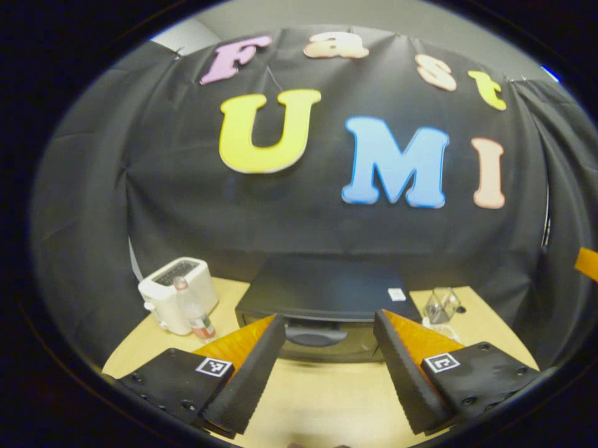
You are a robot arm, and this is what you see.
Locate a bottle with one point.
x=194, y=311
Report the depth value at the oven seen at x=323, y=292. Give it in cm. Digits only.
38.0
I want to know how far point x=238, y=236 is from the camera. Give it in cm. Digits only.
71.6
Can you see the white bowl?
No
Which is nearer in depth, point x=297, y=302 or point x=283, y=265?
point x=297, y=302
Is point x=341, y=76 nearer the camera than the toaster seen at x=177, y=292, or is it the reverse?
toaster seen at x=177, y=292
